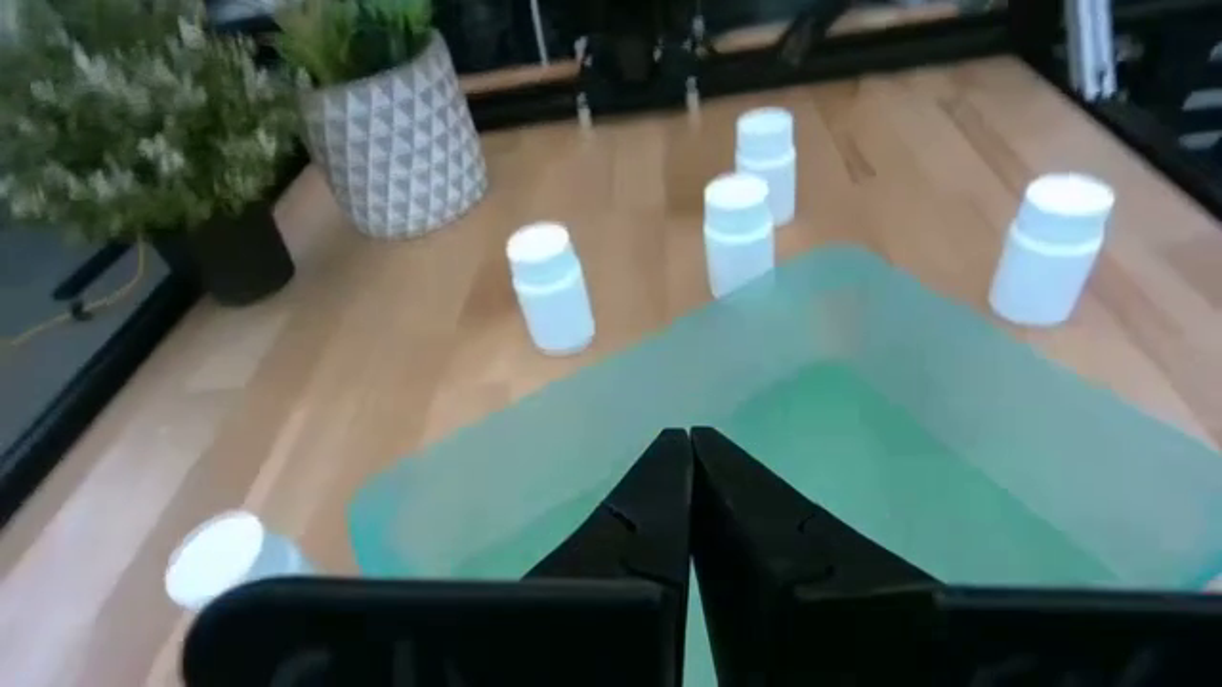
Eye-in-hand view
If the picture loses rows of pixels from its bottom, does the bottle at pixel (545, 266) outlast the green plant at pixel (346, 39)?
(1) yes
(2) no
2
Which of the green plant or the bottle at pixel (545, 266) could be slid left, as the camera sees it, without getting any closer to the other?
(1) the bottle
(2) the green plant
2
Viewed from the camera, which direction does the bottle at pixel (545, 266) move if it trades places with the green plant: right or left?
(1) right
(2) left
2
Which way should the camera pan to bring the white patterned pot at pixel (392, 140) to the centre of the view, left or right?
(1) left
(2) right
1
